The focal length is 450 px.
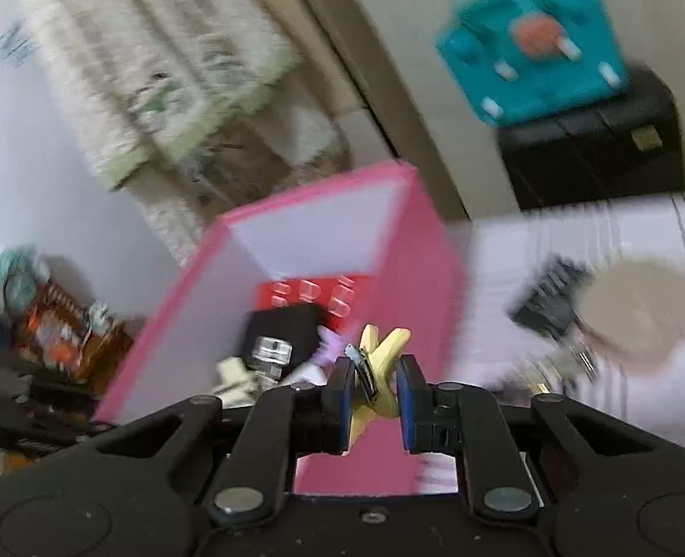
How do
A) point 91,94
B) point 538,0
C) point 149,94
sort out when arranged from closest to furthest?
point 538,0 → point 91,94 → point 149,94

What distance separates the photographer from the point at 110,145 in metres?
0.824

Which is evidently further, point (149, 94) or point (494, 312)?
point (149, 94)

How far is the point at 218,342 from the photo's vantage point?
0.406m

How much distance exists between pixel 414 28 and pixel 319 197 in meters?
0.691

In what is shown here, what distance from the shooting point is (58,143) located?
4.050 feet

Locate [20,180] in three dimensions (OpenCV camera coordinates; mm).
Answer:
(-1025, -296, 1153)

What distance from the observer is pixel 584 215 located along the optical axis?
0.343 metres

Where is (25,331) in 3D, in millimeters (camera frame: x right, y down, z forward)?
(-922, 159, 1084)

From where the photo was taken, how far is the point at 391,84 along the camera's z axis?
116.4 cm

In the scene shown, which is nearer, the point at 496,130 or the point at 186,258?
the point at 496,130

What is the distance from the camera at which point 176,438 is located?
7.4cm

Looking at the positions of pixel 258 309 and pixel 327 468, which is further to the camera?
pixel 258 309

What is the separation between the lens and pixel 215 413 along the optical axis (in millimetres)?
86

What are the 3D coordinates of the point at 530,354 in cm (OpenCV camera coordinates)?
(12.6, 5.2, 28.5)

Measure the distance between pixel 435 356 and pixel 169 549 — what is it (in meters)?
0.277

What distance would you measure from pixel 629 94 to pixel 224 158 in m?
1.225

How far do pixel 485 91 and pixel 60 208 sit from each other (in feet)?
4.270

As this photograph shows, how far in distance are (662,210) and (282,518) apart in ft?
1.211

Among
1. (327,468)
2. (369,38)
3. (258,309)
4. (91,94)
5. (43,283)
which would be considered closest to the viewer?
(327,468)

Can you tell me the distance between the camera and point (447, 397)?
0.097 metres

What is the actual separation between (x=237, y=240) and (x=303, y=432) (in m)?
0.369

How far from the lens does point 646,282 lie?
0.239 meters
